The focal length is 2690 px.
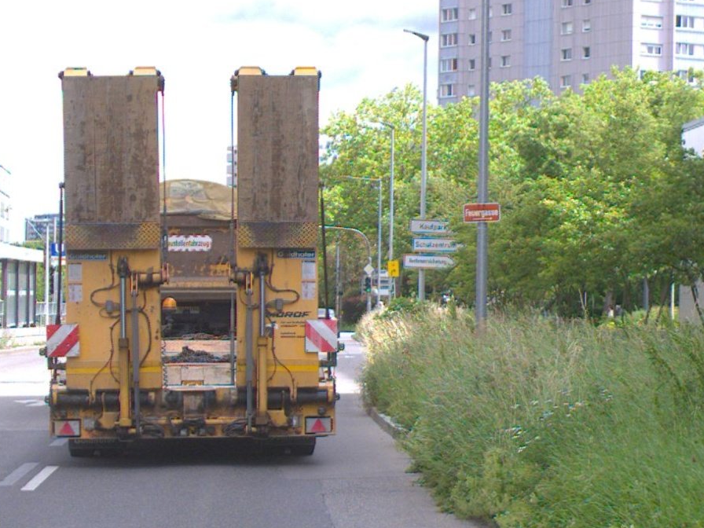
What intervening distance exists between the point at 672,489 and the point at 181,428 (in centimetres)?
1043

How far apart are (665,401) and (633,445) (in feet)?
5.40

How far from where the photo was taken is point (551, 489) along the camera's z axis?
50.7 ft

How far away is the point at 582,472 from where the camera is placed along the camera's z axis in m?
14.5

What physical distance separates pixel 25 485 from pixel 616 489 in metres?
9.13

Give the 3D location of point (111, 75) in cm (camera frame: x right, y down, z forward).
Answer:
(-206, -161, 2308)

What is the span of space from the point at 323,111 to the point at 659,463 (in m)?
9.81

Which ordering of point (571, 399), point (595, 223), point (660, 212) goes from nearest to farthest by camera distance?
1. point (571, 399)
2. point (660, 212)
3. point (595, 223)

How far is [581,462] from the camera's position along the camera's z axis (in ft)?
48.1

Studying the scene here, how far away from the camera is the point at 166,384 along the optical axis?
76.0 feet

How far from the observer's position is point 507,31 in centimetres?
3545

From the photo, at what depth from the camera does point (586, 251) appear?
46169 mm

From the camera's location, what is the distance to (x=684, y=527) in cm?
1265

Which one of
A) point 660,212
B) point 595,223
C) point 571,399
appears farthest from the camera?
point 595,223

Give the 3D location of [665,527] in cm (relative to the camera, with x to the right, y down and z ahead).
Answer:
(148, 123, 1266)

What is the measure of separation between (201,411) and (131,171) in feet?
7.15

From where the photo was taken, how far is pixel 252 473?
23.4 meters

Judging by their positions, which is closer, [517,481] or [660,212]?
[517,481]

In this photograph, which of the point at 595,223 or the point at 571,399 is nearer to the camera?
the point at 571,399

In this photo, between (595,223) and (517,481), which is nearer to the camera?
(517,481)

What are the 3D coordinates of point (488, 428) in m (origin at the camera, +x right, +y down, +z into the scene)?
(0.96, 1.15, 19.00)

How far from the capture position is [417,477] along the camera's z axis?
73.7ft

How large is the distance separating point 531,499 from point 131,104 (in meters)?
7.97
